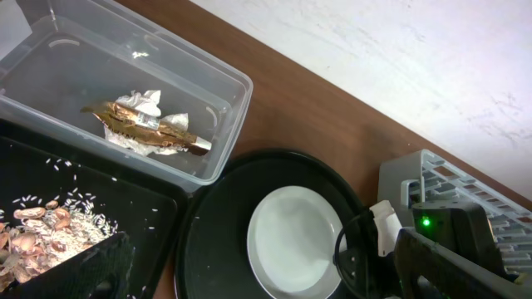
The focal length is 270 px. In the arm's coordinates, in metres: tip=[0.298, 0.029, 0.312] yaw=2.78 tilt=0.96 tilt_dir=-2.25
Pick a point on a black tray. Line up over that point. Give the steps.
Black tray: pixel (134, 194)
Where the gripper would land: (166, 265)
Offset right in the image ≈ -0.059 m
Offset up in the image ≈ 0.090 m
Image right, in the arm's axes = (cos(yaw), sin(yaw)) = (cos(2.78), sin(2.78)) = (-0.935, 0.354)
Image up, in the arm's axes = (-sin(yaw), cos(yaw)) = (-0.354, -0.935)
Move = offset right * image right + offset up * image up = -0.059 * (-0.935, 0.354) + 0.090 * (-0.354, -0.935) = (0.023, -0.105) m
Target = tip + move = (0.298, 0.029) + (0.023, -0.105) = (0.321, -0.076) m
Distance to move = sqrt(0.023^2 + (-0.105)^2) = 0.107 m
Already lined up (within 0.02 m)? 0.107 >= 0.02, so no
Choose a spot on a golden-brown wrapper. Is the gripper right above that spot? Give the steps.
Golden-brown wrapper: pixel (130, 123)
Where the gripper would land: (166, 265)
Offset right in the image ≈ -0.080 m
Offset up in the image ≈ 0.175 m
Image right, in the arm's axes = (cos(yaw), sin(yaw)) = (cos(2.78), sin(2.78)) = (-0.935, 0.354)
Image up, in the arm's axes = (-sin(yaw), cos(yaw)) = (-0.354, -0.935)
Move = offset right * image right + offset up * image up = -0.080 * (-0.935, 0.354) + 0.175 * (-0.354, -0.935) = (0.013, -0.192) m
Target = tip + move = (0.298, 0.029) + (0.013, -0.192) = (0.311, -0.163) m
Distance to move = sqrt(0.013^2 + (-0.192)^2) = 0.192 m
Lined up (within 0.02 m)? 0.192 >= 0.02, so no
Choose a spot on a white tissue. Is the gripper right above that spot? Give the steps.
White tissue: pixel (143, 103)
Where the gripper would land: (166, 265)
Offset right in the image ≈ -0.070 m
Offset up in the image ≈ 0.209 m
Image right, in the arm's axes = (cos(yaw), sin(yaw)) = (cos(2.78), sin(2.78)) = (-0.935, 0.354)
Image up, in the arm's axes = (-sin(yaw), cos(yaw)) = (-0.354, -0.935)
Move = offset right * image right + offset up * image up = -0.070 * (-0.935, 0.354) + 0.209 * (-0.354, -0.935) = (-0.009, -0.220) m
Target = tip + move = (0.298, 0.029) + (-0.009, -0.220) = (0.289, -0.191) m
Distance to move = sqrt((-0.009)^2 + (-0.220)^2) = 0.220 m
Lined up (within 0.02 m)? 0.220 >= 0.02, so no
